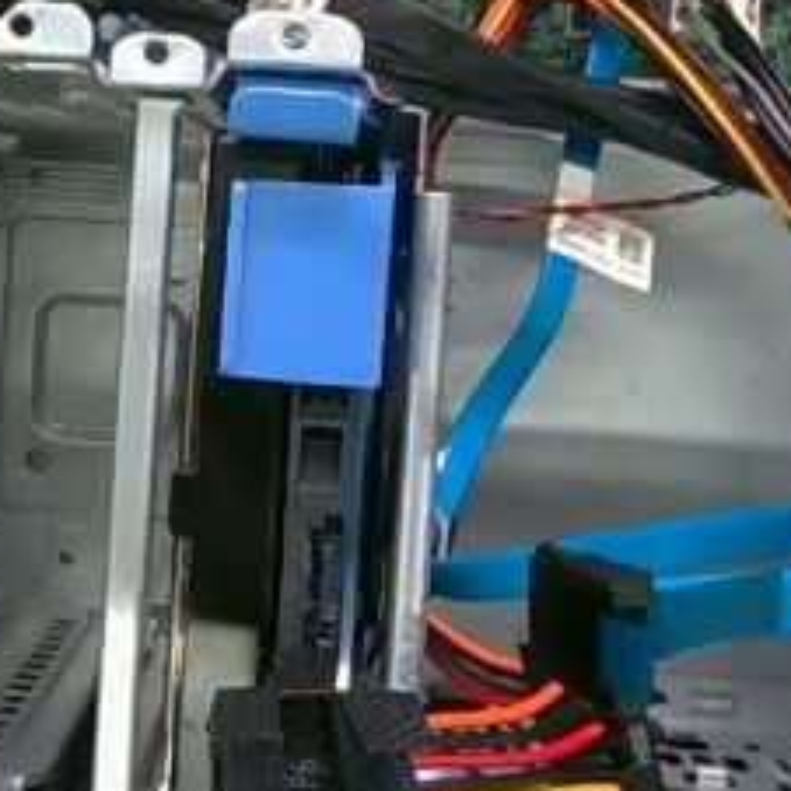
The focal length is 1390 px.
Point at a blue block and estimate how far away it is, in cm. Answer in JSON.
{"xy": [309, 243], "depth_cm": 18.3}
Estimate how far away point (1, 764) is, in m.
0.236
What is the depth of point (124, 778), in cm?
18.7
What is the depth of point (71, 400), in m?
0.340
